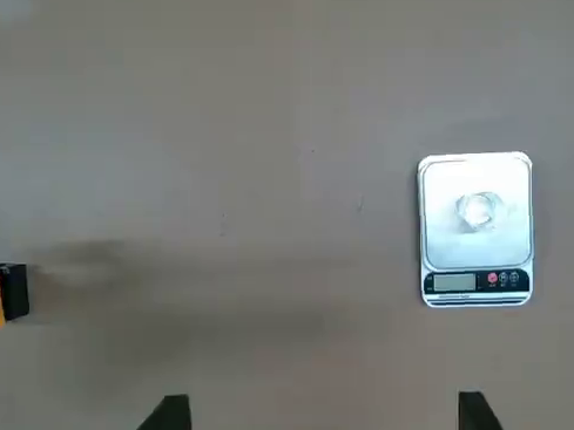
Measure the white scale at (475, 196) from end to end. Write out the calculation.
Real size ≈ 20.0 cm
Edges: (474, 154), (479, 304)
Apparent size = sqrt((479 - 474)^2 + (304 - 154)^2) = 150 px
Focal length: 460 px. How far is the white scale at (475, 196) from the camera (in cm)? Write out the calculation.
Depth = focal length * real size / apparent size = 460 * 20.0 / 150 = 61.3 cm
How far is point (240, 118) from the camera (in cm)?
62.5
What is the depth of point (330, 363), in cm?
65.0
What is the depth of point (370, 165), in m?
0.619
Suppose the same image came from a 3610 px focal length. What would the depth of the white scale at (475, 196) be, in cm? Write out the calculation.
Depth = focal length * real size / apparent size = 3610 * 20.0 / 150 = 481.3 cm
